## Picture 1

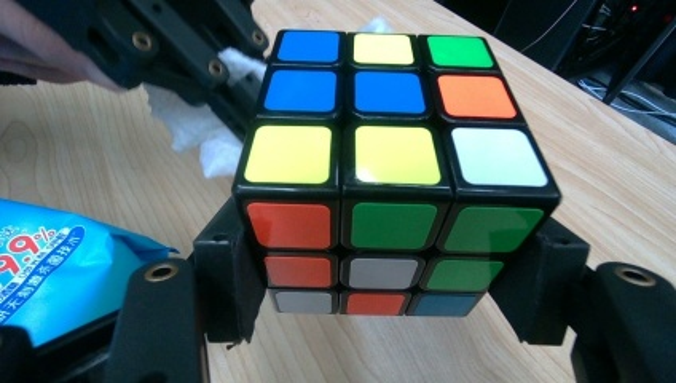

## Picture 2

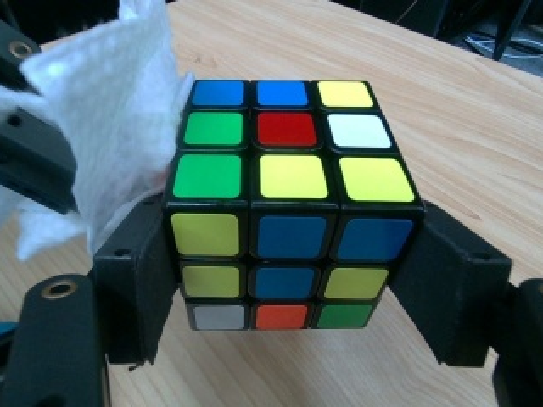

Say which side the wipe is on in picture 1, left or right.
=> left
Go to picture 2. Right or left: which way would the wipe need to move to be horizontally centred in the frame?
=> right
